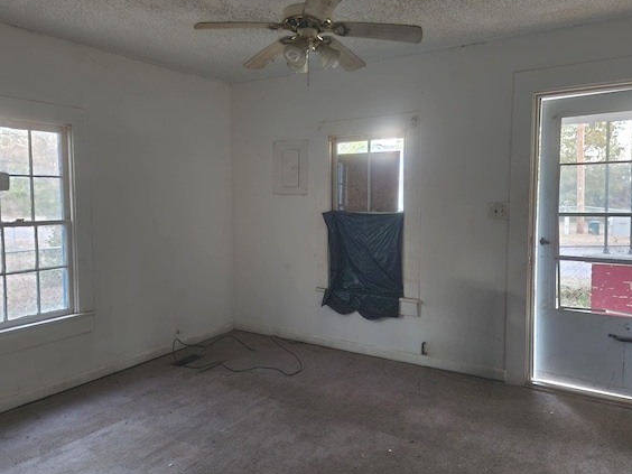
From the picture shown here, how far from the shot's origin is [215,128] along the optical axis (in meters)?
4.45

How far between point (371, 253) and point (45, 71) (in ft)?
9.34

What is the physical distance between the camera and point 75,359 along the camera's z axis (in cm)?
330

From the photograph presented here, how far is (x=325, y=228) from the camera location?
4120mm

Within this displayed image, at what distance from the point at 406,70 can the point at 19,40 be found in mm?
2836

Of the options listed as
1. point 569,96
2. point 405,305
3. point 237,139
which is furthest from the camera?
point 237,139

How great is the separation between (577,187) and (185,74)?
3.40 meters

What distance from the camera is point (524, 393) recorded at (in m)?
3.23

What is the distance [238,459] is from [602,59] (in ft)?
11.0

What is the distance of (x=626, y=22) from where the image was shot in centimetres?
288

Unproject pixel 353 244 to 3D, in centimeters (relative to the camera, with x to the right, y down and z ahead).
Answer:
(33, 7, 397)

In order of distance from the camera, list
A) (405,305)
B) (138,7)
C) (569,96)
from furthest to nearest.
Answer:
(405,305), (569,96), (138,7)

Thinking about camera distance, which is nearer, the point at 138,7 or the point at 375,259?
the point at 138,7

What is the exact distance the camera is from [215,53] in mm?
3537

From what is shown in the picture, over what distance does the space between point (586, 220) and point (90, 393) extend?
12.3ft

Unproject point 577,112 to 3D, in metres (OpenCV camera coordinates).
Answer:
(1.84, -0.88, 3.15)

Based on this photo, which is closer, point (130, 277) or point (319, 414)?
point (319, 414)

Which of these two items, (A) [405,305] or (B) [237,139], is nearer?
(A) [405,305]

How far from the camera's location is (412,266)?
12.3ft

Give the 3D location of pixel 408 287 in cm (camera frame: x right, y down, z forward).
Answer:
(78, 42, 377)

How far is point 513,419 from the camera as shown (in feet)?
9.39

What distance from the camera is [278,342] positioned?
14.2 ft

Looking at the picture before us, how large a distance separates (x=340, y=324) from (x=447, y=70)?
237cm
